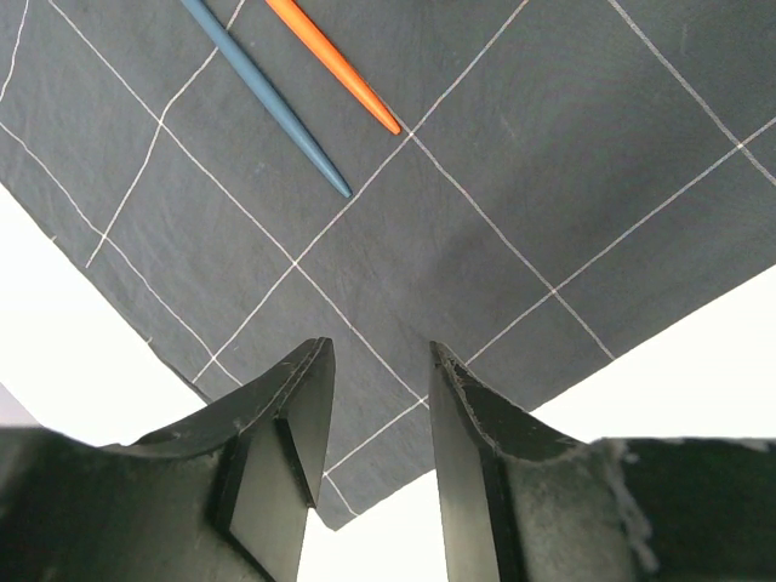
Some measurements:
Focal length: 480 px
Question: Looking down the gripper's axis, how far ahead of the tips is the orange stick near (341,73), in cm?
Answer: Roughly 12.4 cm.

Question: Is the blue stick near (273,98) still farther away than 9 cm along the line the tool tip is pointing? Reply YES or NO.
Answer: YES.

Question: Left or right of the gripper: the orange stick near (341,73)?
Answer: Left.

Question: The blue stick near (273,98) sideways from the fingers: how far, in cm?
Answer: 5.3 cm left.

